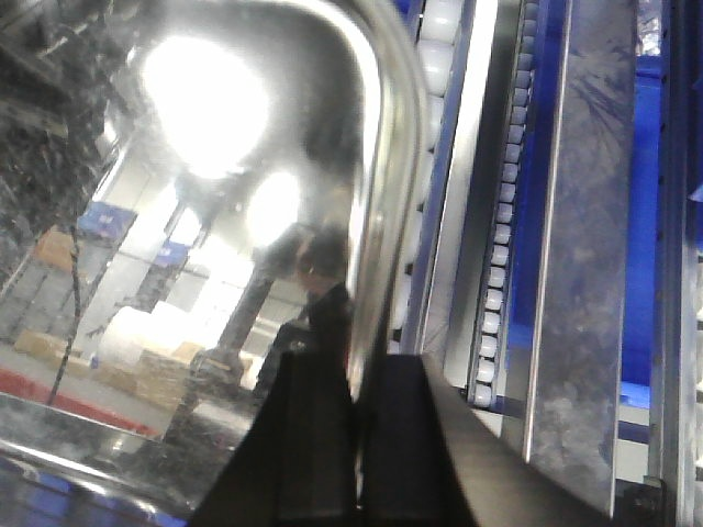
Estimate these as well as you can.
Depth estimate for the tray seen at <199, 165>, please. Reply in plain English.
Roughly 7.5 inches.
